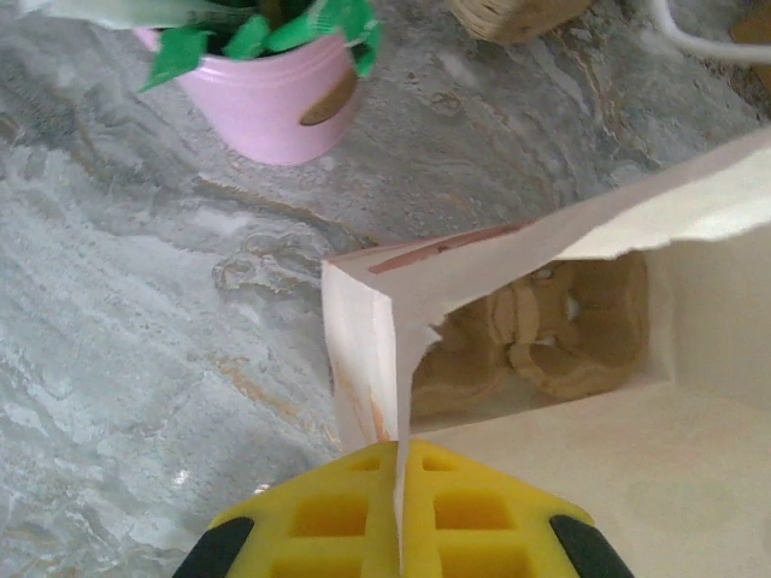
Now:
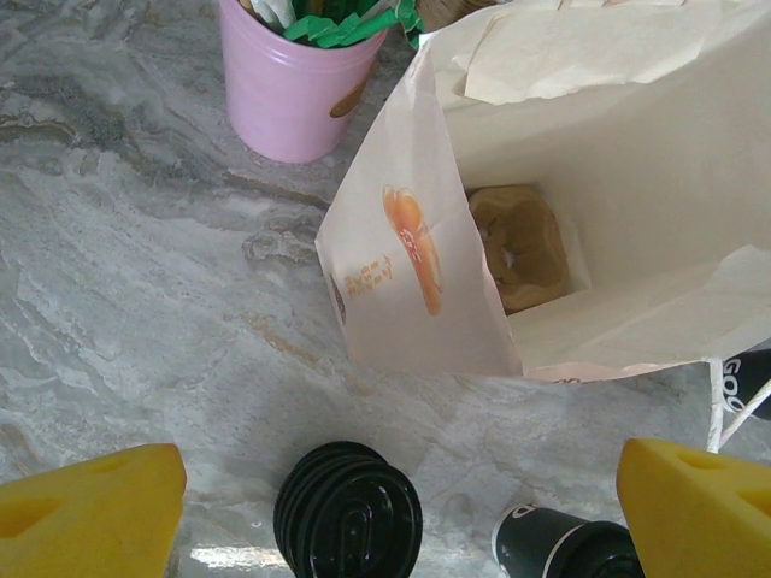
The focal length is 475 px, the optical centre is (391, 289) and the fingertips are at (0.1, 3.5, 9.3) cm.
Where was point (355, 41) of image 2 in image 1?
[288, 48]
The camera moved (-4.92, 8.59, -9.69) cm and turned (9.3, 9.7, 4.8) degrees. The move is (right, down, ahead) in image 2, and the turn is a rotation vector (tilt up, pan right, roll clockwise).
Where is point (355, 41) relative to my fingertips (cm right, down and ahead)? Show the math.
In image 1: (288, 48)
Lens distortion: small
With the camera's turn undone = (288, 48) rotated by (-9.3, -9.7, -4.8) degrees = (193, 141)
Parallax in x = 193 − 355 = -162 px
Pixels from centre = 193 − 391 = -198 px
Depth = (focal length × move right − pixels from centre × move ahead) / parallax = (475 × (-4.92) − (-198) × (-9.69)) / (-162) = (-2337 − 1918.62) / (-162) = -4255.62 / (-162) = 26.3 cm
Right of the camera ≈ -2.0 cm
Down from the camera ≈ -13.9 cm
Offset = (right, down, depth) − fingertips = (-2.0, -13.9, 26.3) − (0.1, 3.5, 9.3) = (-2.1, -17.4, 17.0) cm
Between the fingers? no
